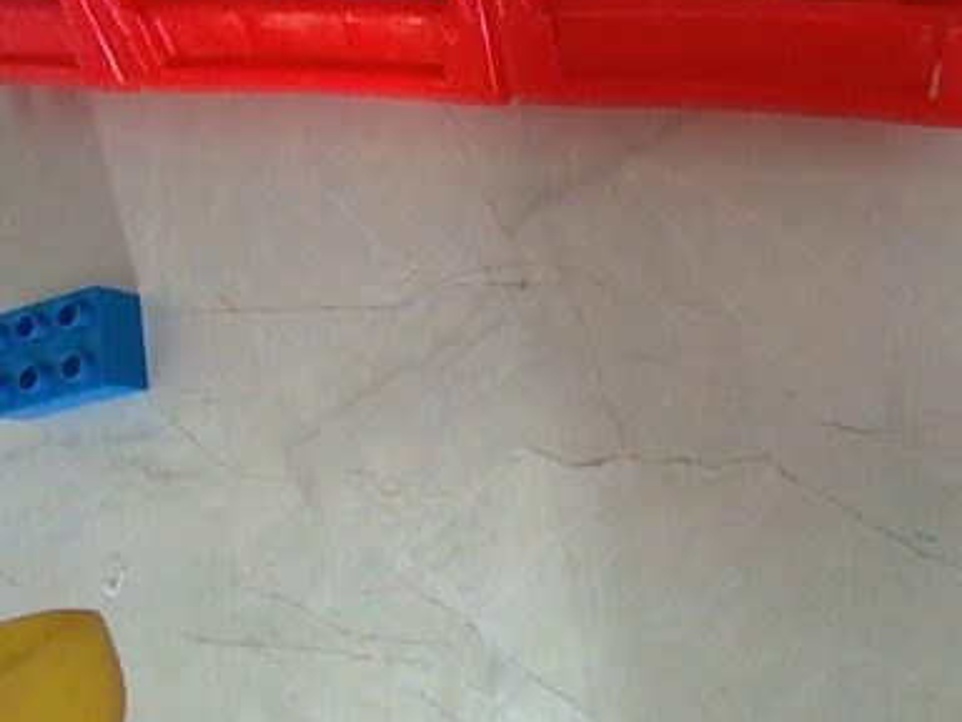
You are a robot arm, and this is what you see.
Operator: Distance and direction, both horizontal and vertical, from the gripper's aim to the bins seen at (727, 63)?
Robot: 3.1 cm to the right / 1.7 cm up
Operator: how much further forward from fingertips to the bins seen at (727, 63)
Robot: roughly 16.7 cm
